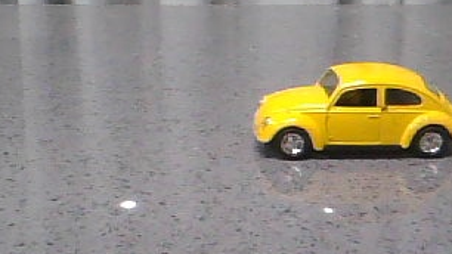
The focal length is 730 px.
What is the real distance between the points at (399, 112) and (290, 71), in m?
0.434
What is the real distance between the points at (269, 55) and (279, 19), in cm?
4.1
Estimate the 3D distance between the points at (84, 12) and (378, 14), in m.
0.307
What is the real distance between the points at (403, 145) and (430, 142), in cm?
1.3
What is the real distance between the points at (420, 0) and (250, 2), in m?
0.177
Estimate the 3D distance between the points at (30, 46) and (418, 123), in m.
0.519
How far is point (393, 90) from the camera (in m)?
0.353
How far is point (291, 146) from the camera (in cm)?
35.8
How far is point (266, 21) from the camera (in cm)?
77.5
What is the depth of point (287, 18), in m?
0.756
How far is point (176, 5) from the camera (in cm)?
75.2
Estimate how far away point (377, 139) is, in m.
0.356
